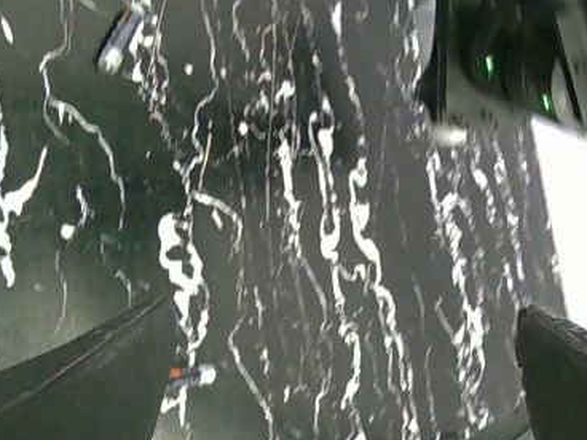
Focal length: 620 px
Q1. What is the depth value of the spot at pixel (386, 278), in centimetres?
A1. ~47.8 cm

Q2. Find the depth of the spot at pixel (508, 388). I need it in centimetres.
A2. ~59.5 cm

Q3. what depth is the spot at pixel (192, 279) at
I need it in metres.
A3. ~0.345 m

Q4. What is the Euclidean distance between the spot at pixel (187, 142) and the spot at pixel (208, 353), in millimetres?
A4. ~119 mm

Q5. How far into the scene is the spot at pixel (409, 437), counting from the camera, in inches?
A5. ~18.1 in

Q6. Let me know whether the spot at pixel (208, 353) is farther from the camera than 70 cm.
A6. No

